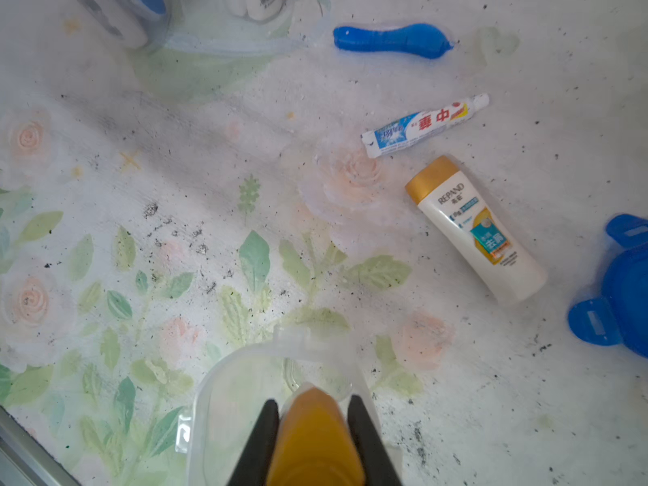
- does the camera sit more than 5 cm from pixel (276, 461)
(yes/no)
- yes
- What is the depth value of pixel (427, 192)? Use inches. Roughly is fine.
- 9 in.
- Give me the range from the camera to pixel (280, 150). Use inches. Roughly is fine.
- The depth is 11 in.
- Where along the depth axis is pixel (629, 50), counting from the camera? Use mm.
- That's 252 mm.
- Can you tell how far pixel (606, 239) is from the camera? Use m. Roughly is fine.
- I'd say 0.23 m.
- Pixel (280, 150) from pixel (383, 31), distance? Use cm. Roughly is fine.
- roughly 15 cm
